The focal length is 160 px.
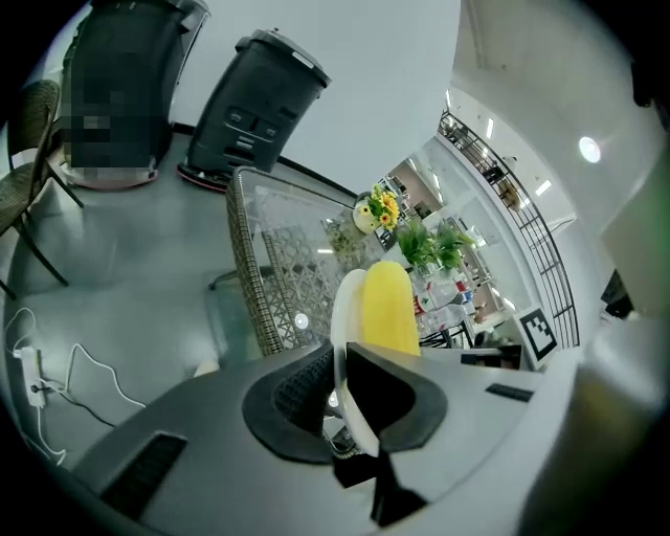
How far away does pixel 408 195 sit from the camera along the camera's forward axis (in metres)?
4.453

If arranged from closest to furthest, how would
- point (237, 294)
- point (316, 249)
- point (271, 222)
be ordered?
1. point (271, 222)
2. point (316, 249)
3. point (237, 294)

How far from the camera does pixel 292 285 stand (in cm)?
28.6

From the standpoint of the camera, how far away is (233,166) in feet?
2.805

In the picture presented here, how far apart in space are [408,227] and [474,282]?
4.662m

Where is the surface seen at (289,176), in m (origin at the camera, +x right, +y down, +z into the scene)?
(-0.596, -1.165, 1.812)

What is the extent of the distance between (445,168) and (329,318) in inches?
214.96

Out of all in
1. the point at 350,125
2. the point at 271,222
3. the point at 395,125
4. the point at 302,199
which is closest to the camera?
the point at 271,222

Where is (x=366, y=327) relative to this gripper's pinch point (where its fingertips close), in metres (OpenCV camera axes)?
(0.018, -0.003, 0.018)

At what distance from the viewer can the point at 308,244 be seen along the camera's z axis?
1.227 ft

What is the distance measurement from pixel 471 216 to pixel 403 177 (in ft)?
7.910

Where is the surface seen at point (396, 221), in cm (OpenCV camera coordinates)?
(23.8, -18.4, 59.4)

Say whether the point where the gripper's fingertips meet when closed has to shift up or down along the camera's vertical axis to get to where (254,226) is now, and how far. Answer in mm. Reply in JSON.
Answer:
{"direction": "up", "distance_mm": 132}

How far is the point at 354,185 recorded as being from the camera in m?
2.841

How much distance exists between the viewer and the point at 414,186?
436.0cm

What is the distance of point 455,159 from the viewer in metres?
3.280

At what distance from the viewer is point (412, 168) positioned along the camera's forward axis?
439.5 centimetres

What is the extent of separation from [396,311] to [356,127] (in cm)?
249.9

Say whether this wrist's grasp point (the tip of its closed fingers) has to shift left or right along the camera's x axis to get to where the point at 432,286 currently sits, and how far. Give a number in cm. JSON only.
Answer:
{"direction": "right", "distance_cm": 30.2}

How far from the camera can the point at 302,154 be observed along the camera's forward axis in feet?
5.864

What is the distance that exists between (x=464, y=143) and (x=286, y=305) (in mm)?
6056

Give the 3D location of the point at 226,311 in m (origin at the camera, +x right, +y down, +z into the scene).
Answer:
(-0.557, 0.224, 0.697)

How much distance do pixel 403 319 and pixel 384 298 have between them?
0.98 inches

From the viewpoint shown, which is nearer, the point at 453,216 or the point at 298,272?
the point at 298,272

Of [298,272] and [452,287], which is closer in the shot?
[298,272]

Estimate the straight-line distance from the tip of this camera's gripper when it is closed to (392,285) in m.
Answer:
0.063
